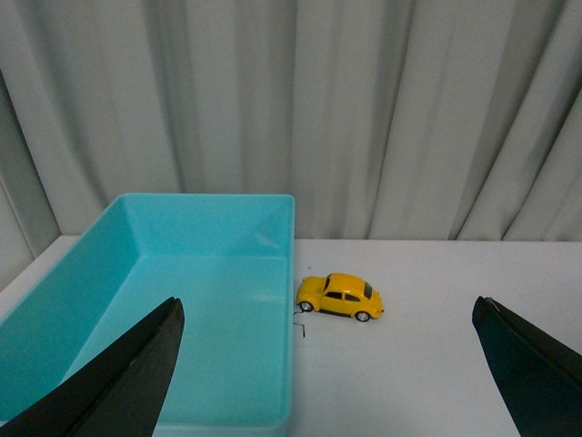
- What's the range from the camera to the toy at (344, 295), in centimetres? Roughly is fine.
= 43
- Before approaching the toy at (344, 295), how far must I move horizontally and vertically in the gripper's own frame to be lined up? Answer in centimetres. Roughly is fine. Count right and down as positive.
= [6, 22]
